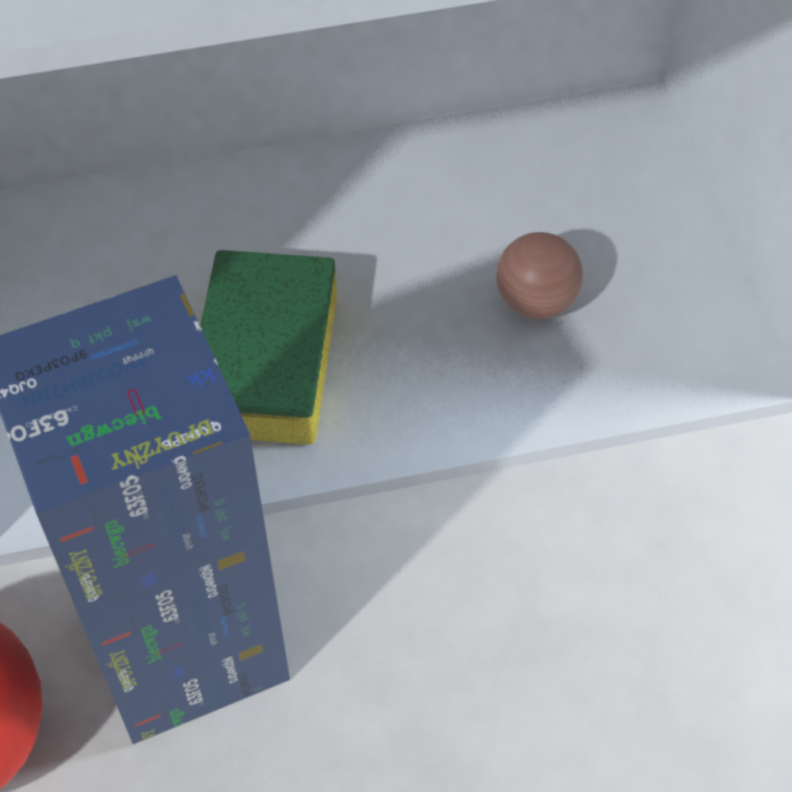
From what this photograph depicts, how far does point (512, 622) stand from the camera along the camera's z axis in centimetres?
67.3

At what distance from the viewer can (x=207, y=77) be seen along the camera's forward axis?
0.770 meters

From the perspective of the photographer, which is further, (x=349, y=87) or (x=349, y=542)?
(x=349, y=87)

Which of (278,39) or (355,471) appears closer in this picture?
(355,471)

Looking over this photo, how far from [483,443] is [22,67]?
1.069ft

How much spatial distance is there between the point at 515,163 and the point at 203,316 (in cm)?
20.2

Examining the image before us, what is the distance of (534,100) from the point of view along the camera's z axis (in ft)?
2.747

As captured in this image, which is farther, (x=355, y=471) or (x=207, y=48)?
(x=207, y=48)

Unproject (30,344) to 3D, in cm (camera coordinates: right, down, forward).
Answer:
(-12.4, -1.8, 51.0)

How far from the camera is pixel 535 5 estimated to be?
30.65 inches

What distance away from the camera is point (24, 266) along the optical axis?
2.542 feet

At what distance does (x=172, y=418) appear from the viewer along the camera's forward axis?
0.493 metres

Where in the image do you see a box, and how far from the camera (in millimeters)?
(147, 502), 497 millimeters

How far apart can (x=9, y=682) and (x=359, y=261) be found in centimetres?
29.0

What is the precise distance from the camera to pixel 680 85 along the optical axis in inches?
32.28

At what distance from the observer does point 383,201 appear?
79.8 cm

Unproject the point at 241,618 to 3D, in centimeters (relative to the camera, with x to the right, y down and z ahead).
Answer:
(-6.0, 8.7, 59.2)

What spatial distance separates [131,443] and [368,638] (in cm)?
21.7
